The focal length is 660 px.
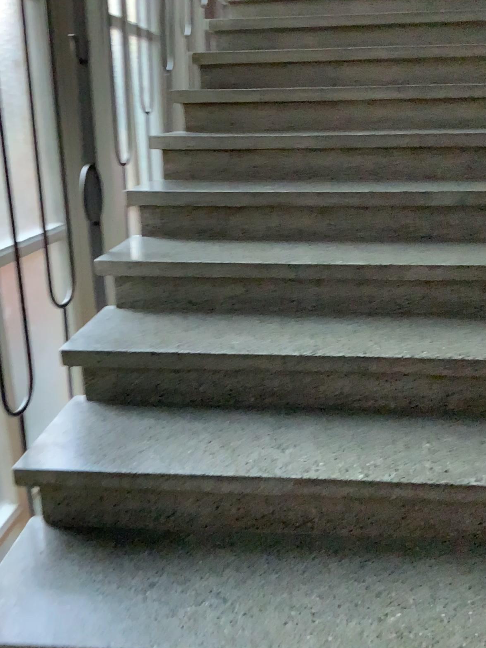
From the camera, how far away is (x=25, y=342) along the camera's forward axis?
1.67 m

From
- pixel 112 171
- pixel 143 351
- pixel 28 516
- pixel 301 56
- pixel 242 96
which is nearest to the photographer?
pixel 28 516

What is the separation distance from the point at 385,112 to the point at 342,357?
1.30 meters

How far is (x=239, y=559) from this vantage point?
4.51 ft

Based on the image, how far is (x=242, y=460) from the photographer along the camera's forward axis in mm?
1444

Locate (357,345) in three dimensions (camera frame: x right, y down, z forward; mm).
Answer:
(296, 55, 1697)

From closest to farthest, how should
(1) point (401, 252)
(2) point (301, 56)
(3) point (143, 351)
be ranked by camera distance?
1. (3) point (143, 351)
2. (1) point (401, 252)
3. (2) point (301, 56)

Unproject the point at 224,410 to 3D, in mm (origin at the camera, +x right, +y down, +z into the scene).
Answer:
(-47, 220, 1680)

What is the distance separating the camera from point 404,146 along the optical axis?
2323mm

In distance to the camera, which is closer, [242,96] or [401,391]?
[401,391]

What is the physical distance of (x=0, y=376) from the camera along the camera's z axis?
1.63 m

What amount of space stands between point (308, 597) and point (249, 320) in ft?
2.65

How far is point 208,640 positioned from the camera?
1171 mm

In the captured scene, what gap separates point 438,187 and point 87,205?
123cm

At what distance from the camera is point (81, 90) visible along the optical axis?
240 cm

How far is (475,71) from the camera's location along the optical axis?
8.78 ft

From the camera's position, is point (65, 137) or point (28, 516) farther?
point (65, 137)

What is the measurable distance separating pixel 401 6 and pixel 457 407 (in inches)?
92.5

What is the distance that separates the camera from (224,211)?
2.15 metres

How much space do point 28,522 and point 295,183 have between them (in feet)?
4.37

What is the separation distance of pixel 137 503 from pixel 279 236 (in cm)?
102

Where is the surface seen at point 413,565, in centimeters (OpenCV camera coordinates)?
(35, 49, 134)

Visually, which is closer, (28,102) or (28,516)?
(28,516)
